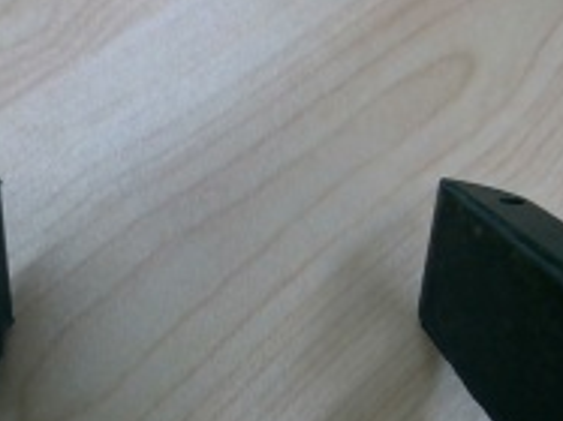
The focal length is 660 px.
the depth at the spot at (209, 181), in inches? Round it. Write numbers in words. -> Five inches.
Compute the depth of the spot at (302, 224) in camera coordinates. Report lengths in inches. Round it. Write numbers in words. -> Five inches.
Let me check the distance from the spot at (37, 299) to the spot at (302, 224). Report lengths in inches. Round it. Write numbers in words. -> Two inches.
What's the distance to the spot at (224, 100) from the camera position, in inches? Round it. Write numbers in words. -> Five inches.
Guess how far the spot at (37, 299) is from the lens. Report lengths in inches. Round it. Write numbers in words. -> Four inches.
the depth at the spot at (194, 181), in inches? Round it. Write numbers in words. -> Five inches.
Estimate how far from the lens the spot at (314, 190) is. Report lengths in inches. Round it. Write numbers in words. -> Five inches.
